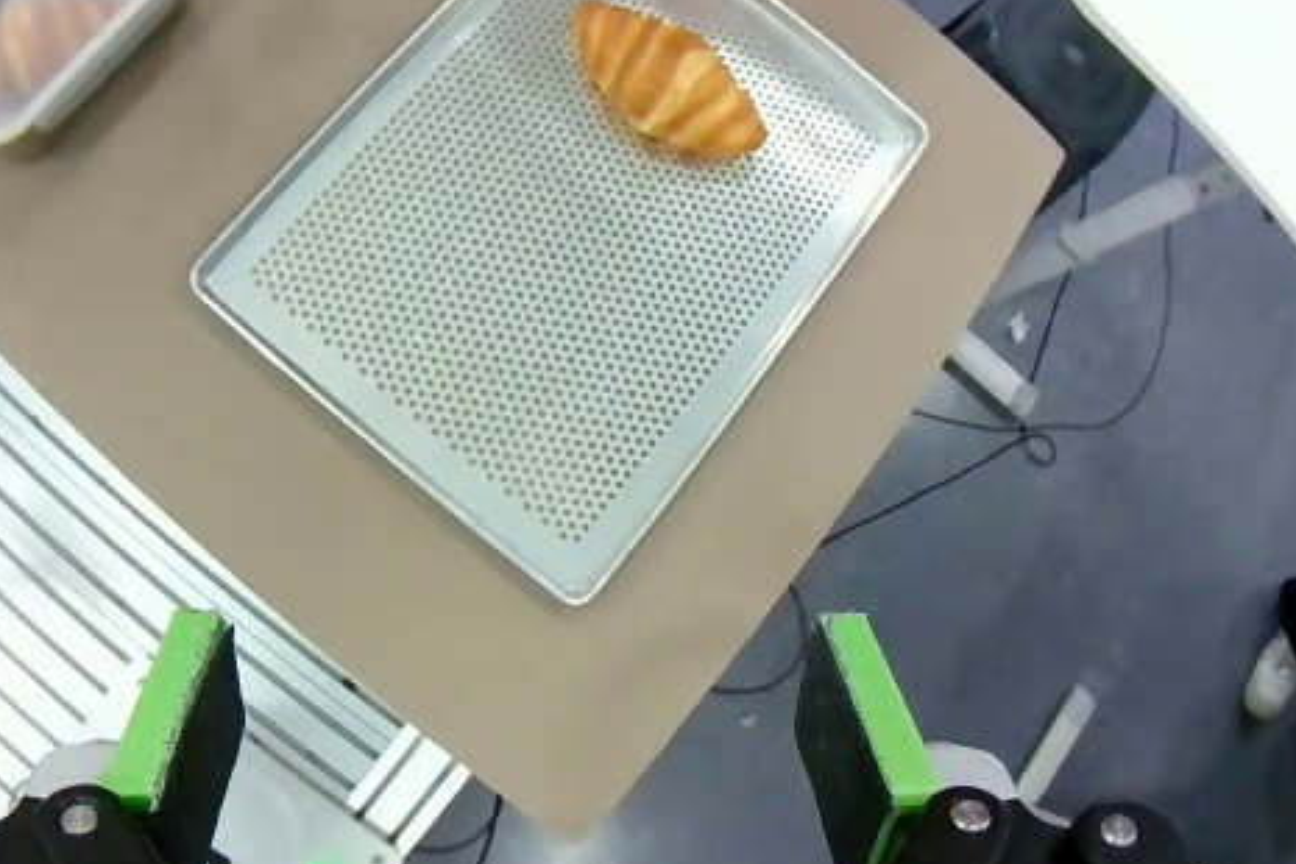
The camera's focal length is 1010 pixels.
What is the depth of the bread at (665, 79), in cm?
65.1
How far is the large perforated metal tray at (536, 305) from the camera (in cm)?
64.1
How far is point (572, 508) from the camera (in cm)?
59.2
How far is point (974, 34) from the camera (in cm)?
126.6
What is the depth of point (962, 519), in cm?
155.7
